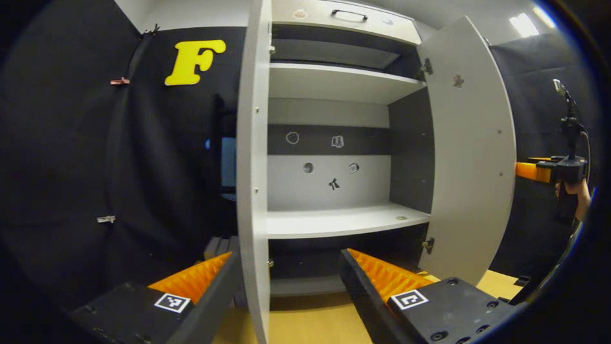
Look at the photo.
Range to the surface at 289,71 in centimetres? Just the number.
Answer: 49.4
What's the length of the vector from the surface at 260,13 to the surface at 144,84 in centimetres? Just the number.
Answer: 86.5
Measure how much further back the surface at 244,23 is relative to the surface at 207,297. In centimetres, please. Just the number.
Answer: 74.7
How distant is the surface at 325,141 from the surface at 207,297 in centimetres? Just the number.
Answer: 71.2
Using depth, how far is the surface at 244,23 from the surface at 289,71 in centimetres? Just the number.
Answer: 76.3
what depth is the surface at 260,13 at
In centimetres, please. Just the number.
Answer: 16.8
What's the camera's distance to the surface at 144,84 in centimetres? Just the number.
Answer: 64.4
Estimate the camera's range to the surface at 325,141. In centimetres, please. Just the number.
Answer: 75.1
